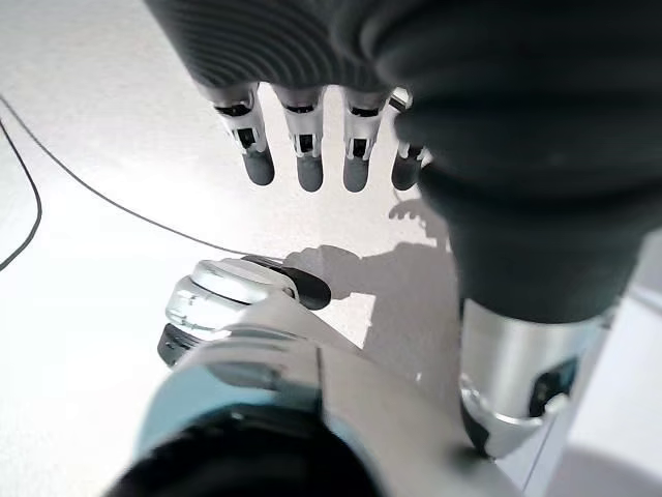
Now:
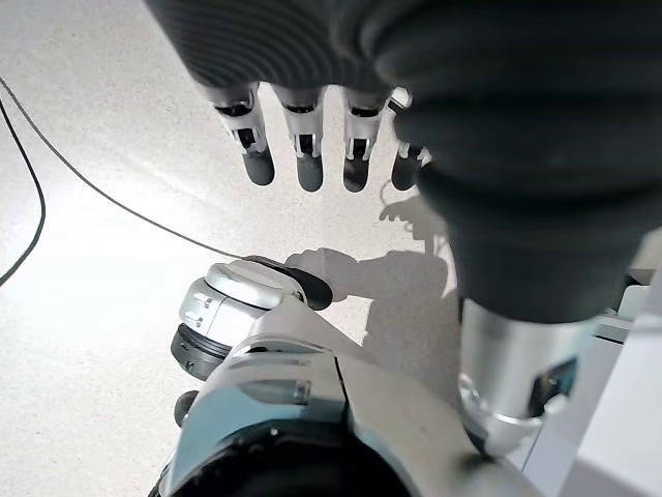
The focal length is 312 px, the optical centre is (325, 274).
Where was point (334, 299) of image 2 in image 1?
[333, 298]
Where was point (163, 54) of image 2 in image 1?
[151, 58]
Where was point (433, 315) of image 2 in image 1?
[437, 311]
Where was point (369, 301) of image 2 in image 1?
[370, 298]
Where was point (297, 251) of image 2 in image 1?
[295, 249]
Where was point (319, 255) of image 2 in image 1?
[316, 253]
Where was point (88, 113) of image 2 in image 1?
[79, 121]
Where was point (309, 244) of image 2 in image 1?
[307, 243]
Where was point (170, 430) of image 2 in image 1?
hidden
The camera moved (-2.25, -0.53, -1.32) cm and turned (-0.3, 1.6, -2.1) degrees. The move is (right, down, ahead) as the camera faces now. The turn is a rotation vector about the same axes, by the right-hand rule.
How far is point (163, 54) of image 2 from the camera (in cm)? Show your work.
In image 1: (151, 58)
Lens distortion: small
Corrected for the turn = (151, 58) rotated by (0.3, -1.6, 2.1) degrees = (147, 46)
Parallax in x = 147 − 163 = -16 px
Pixels from centre = 147 − 325 = -178 px
Depth = (focal length × move right − pixels from centre × move ahead) ÷ parallax = (312 × (-2.25) − (-178) × (-1.32)) ÷ (-16) = (-702 − 234.96) ÷ (-16) = -936.96 ÷ (-16) = 58.6 cm
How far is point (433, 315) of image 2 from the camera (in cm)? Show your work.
In image 1: (437, 311)
Lens distortion: small
Corrected for the turn = (437, 311) rotated by (0.3, -1.6, 2.1) degrees = (426, 313)
Parallax in x = 426 − 433 = -7 px, too small to triangulate
Depth by eye ≈ 72.8 cm
